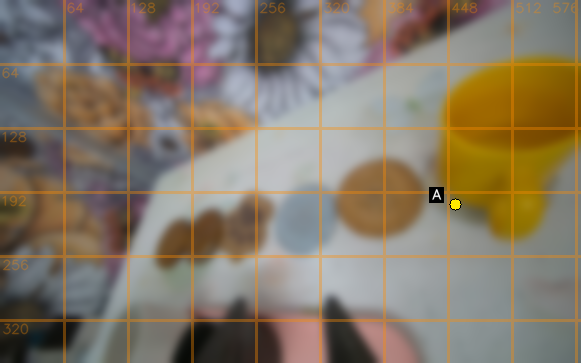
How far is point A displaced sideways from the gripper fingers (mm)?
right 189mm
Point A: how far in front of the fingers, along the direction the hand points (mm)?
129mm
